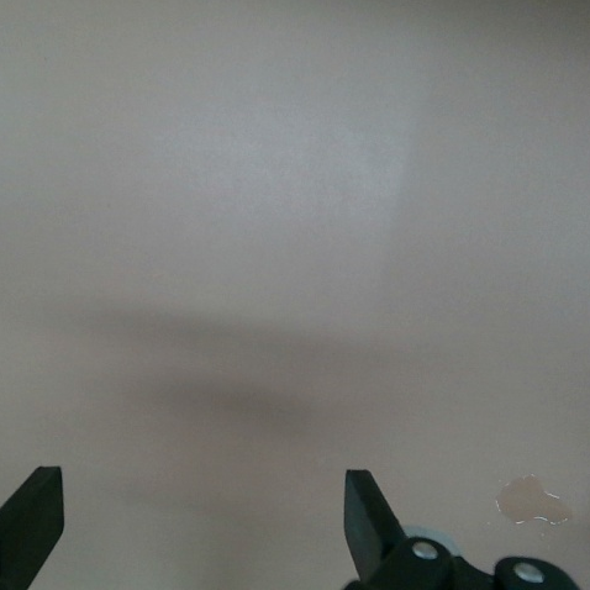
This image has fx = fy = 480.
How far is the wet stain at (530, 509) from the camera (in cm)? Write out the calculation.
Real span ≈ 5.1 cm
Edges: (518, 523), (547, 491)
Apparent span = √((547 - 518)² + (523 - 491)²) = 43 px
Depth = focal length · real span / apparent span = 480 · 5.1 / 43 = 56.9 cm
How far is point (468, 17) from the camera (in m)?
0.487
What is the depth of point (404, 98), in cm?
50.1
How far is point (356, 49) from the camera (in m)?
0.496
